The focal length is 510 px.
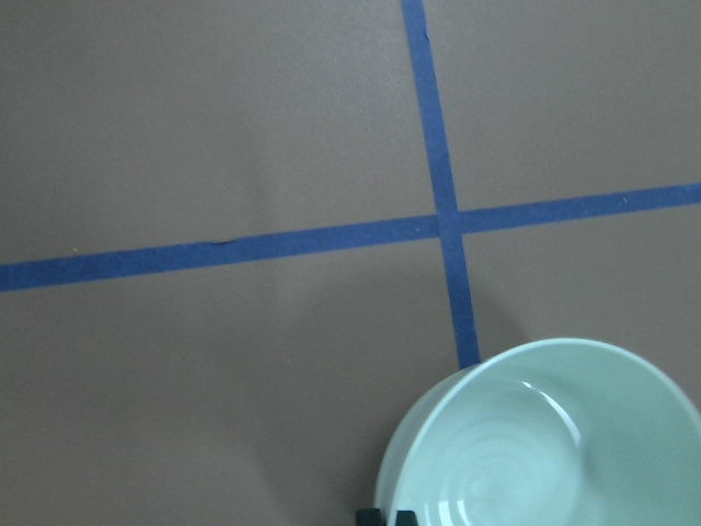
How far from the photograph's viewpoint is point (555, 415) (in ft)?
0.705

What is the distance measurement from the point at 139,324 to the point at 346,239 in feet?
0.283

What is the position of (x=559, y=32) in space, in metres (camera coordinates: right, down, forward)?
(0.095, -0.106, 0.232)

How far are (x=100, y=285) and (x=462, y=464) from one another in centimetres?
15.9

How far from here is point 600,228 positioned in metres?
0.231

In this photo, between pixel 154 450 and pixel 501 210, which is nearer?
pixel 154 450

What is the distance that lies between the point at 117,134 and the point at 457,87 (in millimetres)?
140

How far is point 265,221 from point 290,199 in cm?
1.3

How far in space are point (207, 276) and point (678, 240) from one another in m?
0.214

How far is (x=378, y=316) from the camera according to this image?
20.9 cm

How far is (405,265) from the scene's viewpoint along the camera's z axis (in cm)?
21.3

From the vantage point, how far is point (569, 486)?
215mm

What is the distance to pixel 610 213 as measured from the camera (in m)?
0.232

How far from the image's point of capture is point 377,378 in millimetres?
208

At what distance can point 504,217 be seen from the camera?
8.75 inches

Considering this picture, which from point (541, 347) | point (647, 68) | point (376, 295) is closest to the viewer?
point (541, 347)

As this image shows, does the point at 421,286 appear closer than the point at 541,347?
No

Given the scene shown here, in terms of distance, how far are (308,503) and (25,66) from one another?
198 mm

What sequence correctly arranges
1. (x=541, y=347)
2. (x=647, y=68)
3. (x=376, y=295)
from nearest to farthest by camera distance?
(x=541, y=347)
(x=376, y=295)
(x=647, y=68)

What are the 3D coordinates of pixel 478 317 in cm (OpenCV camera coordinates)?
(5.5, 2.2, 21.8)

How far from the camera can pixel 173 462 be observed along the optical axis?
19.2 cm

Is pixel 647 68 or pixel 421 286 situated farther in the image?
pixel 647 68

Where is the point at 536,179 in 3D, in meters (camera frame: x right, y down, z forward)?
(0.082, -0.038, 0.226)
